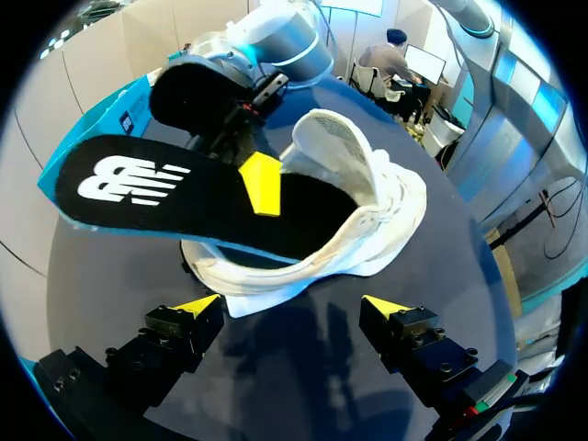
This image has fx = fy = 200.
If I'm looking through this camera, how far away is pixel (418,95)? -> about 150 cm
Tell me the distance between the camera and pixel (335,70). -> about 153 cm
Work out how far pixel (275,204) is from the camera's viewpoint. -> about 13 cm
